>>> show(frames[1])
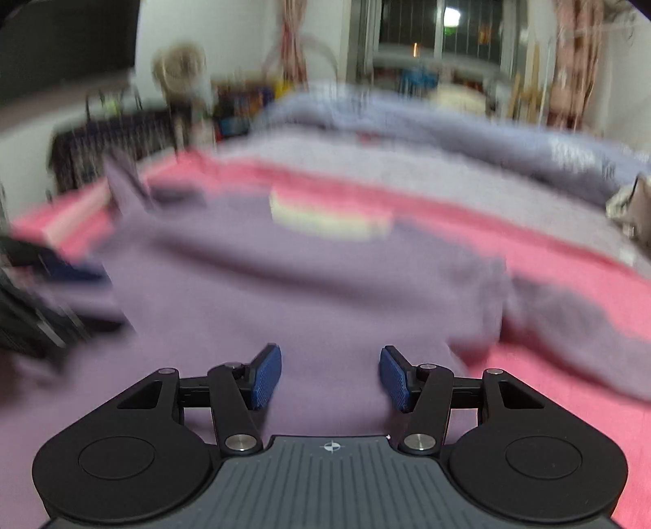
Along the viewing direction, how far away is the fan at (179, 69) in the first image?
41.4 in
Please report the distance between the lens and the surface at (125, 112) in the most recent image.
47.4 in
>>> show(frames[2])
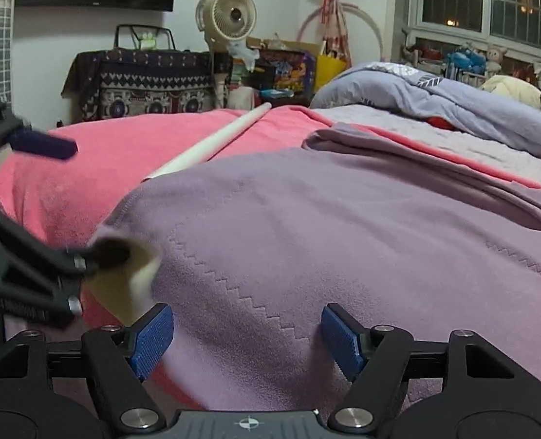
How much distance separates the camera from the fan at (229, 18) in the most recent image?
56.9 in
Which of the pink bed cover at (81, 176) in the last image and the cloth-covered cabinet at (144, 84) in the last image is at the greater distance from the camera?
The cloth-covered cabinet
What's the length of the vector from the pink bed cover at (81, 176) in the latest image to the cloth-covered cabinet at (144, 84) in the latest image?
49.7 in
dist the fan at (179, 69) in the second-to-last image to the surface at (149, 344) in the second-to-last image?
59.6 in
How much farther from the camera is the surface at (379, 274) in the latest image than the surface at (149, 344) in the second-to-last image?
1.7 in
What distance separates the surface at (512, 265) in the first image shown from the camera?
11.9 in
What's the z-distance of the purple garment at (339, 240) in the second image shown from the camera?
8.4 in
